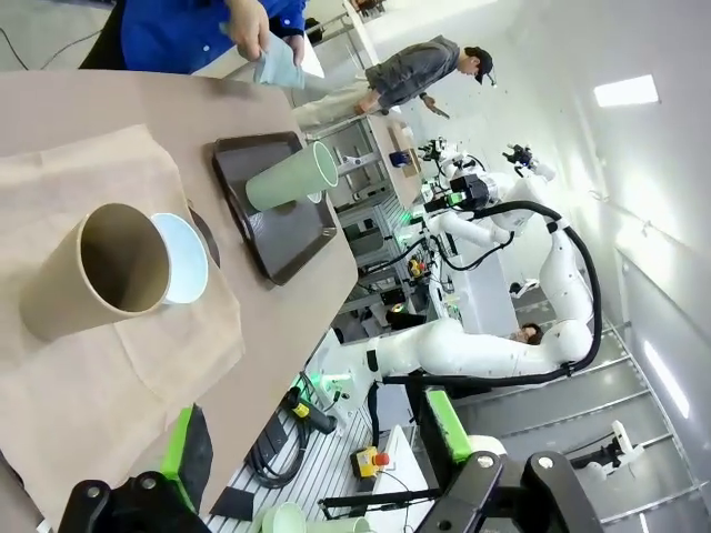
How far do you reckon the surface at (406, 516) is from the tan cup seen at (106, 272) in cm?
122
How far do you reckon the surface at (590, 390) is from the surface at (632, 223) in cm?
151
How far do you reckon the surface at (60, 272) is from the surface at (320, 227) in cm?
79
